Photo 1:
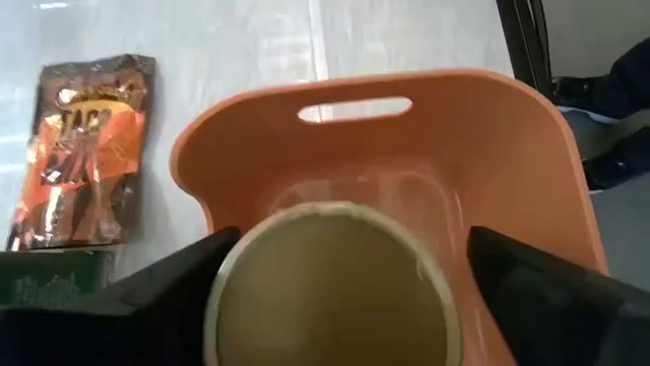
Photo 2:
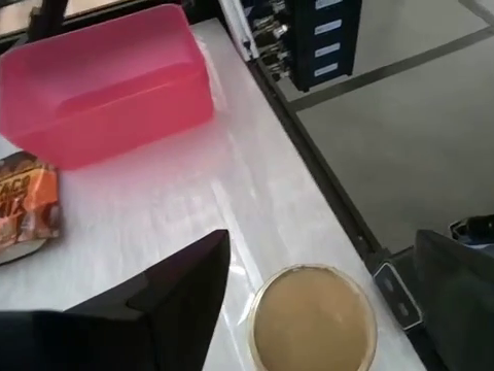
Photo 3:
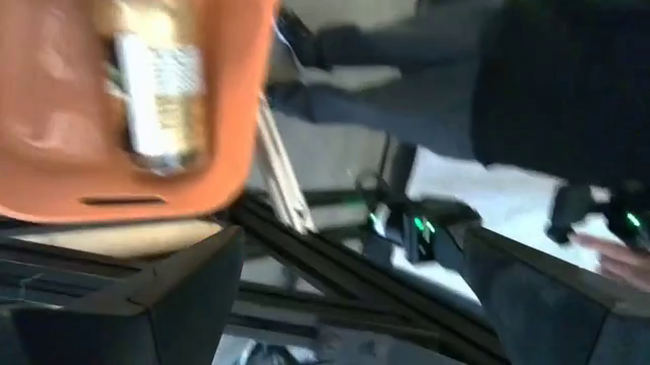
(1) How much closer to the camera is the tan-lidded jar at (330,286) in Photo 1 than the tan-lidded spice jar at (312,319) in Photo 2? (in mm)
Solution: 69 mm.
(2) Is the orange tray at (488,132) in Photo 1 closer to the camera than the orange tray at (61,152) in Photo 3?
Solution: Yes.
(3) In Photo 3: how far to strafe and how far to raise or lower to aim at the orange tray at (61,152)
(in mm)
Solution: Left by 183 mm, then up by 3 mm.
